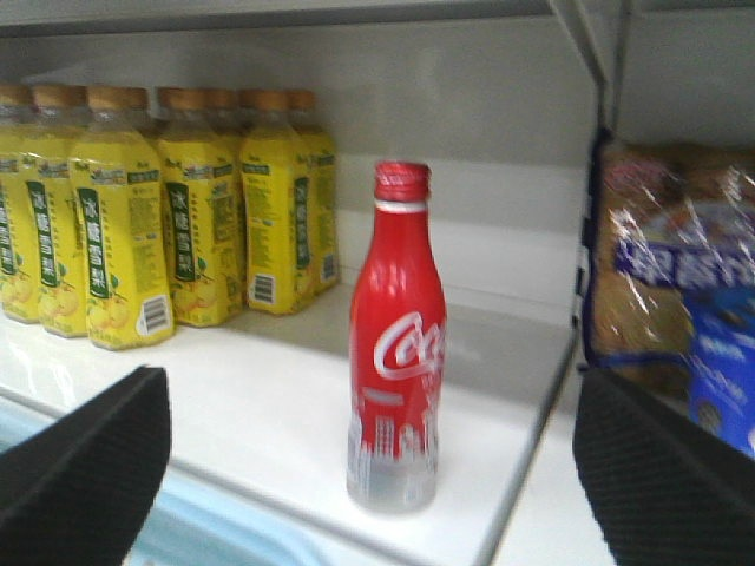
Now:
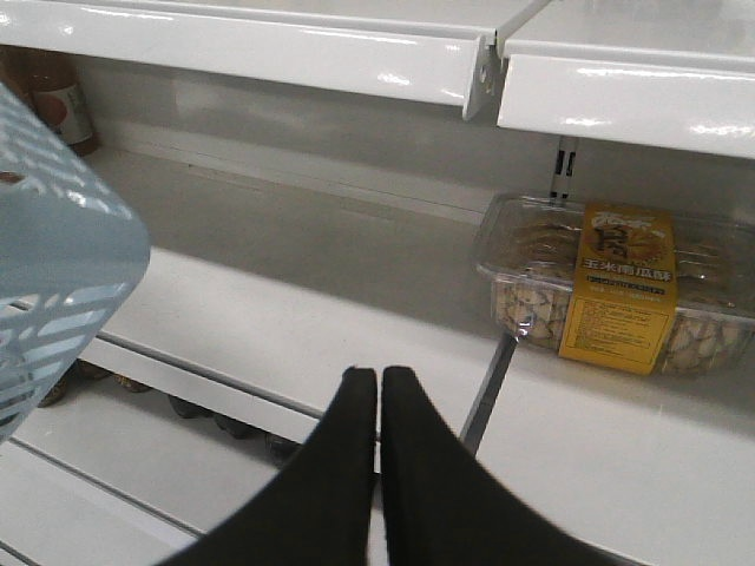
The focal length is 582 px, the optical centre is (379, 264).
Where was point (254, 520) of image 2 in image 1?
on the gripper
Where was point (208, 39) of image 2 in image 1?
[207, 503]
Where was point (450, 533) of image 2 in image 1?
on the gripper
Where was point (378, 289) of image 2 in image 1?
out of view
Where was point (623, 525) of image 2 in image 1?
out of view
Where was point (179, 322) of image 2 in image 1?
out of view
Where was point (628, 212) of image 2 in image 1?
out of view
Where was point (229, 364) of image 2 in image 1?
out of view
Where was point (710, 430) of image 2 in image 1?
out of view
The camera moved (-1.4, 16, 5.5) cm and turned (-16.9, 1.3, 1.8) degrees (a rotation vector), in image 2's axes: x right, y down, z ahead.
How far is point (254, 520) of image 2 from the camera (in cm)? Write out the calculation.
In image 1: it moves with the camera, so can't triangulate
Depth by eye ~ 6.7 cm
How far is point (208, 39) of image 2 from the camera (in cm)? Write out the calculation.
In image 1: (207, 503)
Lens distortion: small
Corrected for the turn = (207, 503) rotated by (16.9, -1.3, -1.8) degrees = (210, 325)
Parallax in y = 325 - 39 = 286 px
Pixels from centre = 325 - 264 = 61 px
Depth = (focal length * move down - pixels from centre * move ahead) / parallax = (582 * 16 - 61 * 5.5) / 286 = (9312 - 335.5) / 286 = 8976.5 / 286 = 31.4 cm
